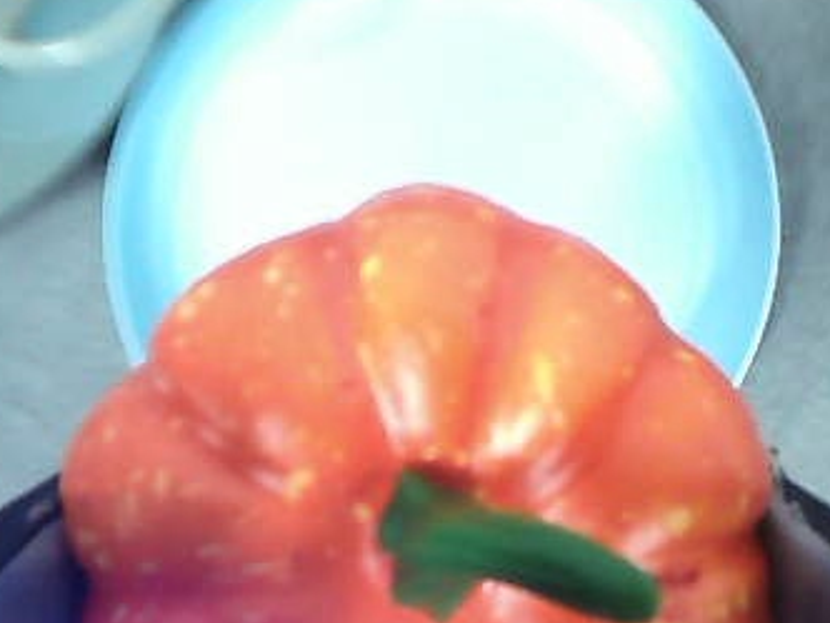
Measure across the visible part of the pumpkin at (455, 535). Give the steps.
True size ~ 6.7 cm
Edge pixels: (68, 535), (753, 535)
Size in pixels = 753 - 68 = 685 px
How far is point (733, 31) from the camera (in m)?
0.358
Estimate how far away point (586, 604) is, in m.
0.090
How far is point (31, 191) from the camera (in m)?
0.336
